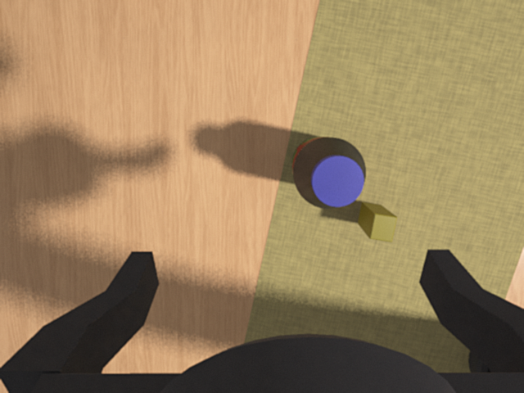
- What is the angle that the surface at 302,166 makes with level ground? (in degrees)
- approx. 67°
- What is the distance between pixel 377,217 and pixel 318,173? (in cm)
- approx. 12.0 cm
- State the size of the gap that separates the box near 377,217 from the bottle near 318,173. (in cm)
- approx. 3.3 cm
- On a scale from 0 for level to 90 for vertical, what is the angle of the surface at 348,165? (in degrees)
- approx. 0°
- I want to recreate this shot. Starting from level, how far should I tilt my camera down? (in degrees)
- approx. 80°
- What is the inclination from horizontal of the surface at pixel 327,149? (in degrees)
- approx. 67°
